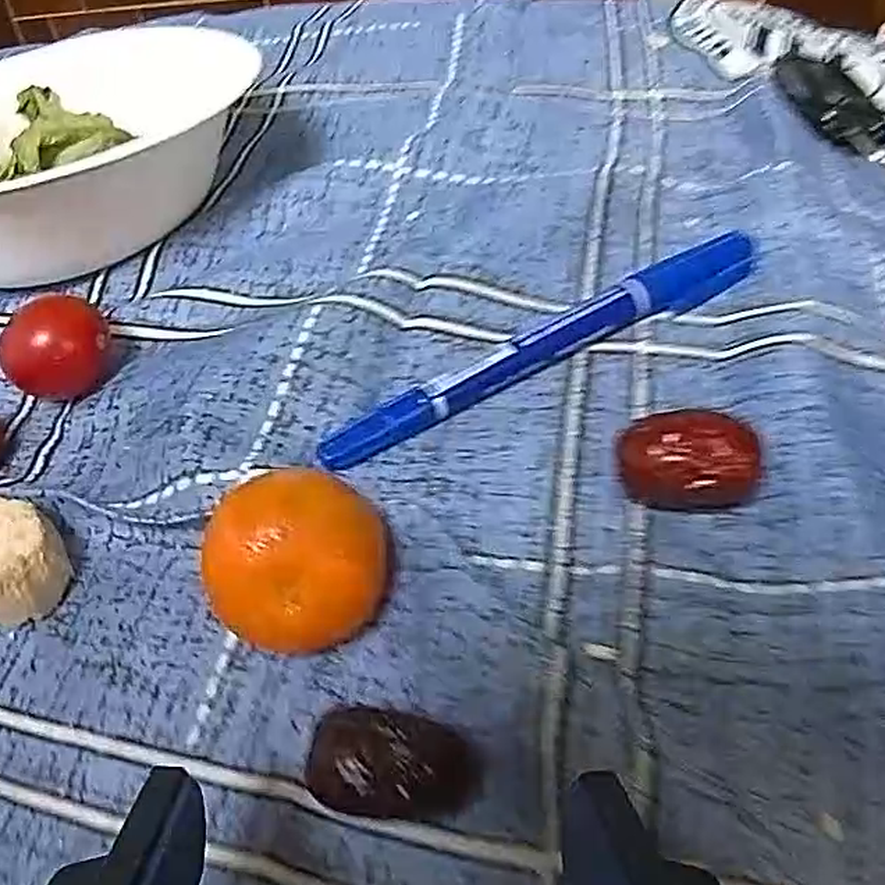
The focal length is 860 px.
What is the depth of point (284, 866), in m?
0.139
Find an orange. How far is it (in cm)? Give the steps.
Location: (294, 562)
Edges: (201, 561), (388, 561)
Apparent size = 388 - 201 = 187 px
Real size ≈ 3.4 cm
Distance = focal length × real size / apparent size = 860 × 3.4 / 187 = 15.6 cm
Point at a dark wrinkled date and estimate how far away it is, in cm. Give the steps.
Location: (372, 763)
Edges: (310, 754), (477, 775)
Apparent size = √((477 - 310)² + (775 - 754)²) = 168 px
Real size ≈ 2.7 cm
Distance = focal length × real size / apparent size = 860 × 2.7 / 168 = 13.8 cm
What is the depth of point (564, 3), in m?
0.346
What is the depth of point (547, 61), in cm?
30.8
